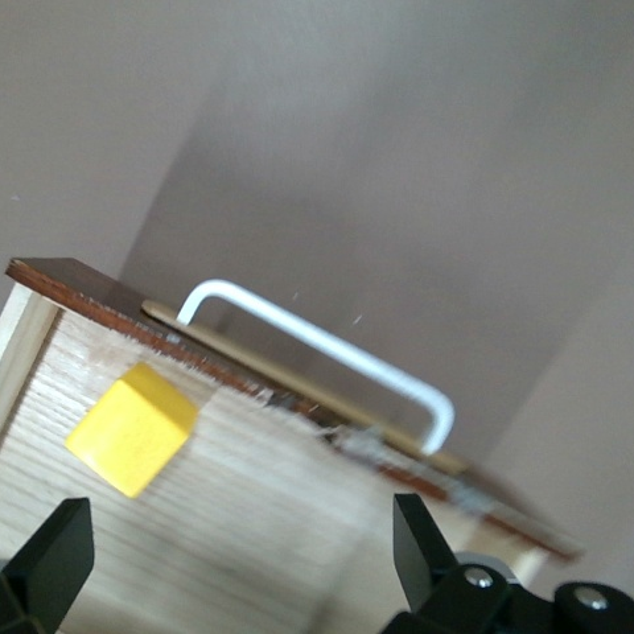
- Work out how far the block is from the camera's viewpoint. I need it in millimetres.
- 275 millimeters
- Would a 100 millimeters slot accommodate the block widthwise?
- yes
